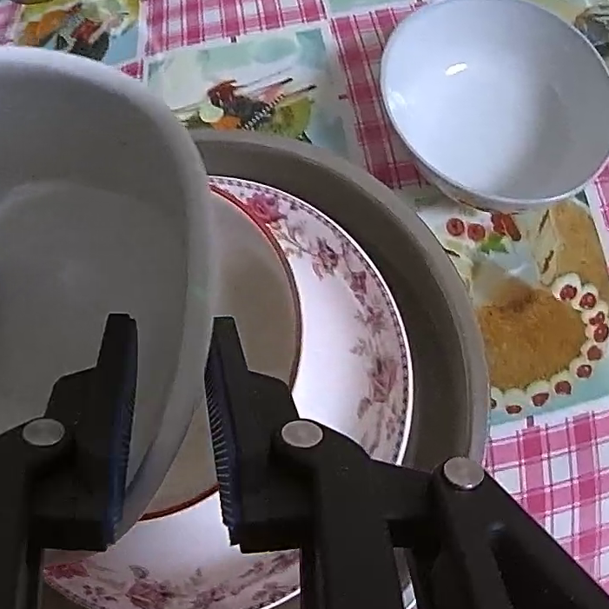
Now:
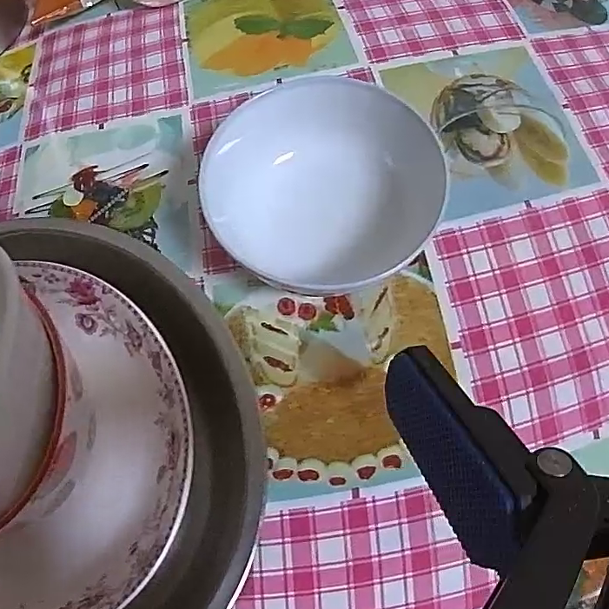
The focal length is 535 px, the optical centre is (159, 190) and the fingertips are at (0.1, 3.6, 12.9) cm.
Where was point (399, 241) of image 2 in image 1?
[574, 159]
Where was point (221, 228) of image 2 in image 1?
[403, 139]
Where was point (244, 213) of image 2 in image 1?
[423, 125]
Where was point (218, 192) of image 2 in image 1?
[397, 102]
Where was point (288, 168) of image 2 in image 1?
[462, 80]
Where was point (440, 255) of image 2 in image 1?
[594, 179]
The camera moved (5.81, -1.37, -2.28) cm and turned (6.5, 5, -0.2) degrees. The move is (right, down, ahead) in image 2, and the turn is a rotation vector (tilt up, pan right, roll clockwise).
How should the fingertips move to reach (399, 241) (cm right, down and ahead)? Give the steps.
In image 1: (574, 159)
Lens distortion: too large to triangulate
Estimated depth: about 22.2 cm
Right of the camera: about 10.7 cm
Down from the camera: about 2.3 cm
From the fingertips = (right, down, depth) - fingertips = (10.7, 2.3, 22.2) - (0.1, 3.6, 12.9) = (10.6, -1.3, 9.3) cm
Between the fingers? no
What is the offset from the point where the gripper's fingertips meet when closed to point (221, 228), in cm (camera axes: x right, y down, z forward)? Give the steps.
In image 1: (403, 139)
Lens distortion: too large to triangulate
Estimated depth: about 24.8 cm
Right of the camera = (x - centre x) * depth / focal length = (221 - 159) * 24.8 / 535 = 2.9 cm
Down from the camera = (y - centre y) * depth / focal length = (228 - 190) * 24.8 / 535 = 1.8 cm
From the fingertips = (right, down, depth) - fingertips = (2.9, 1.8, 24.8) - (0.1, 3.6, 12.9) = (2.8, -1.8, 11.9) cm
Between the fingers? no
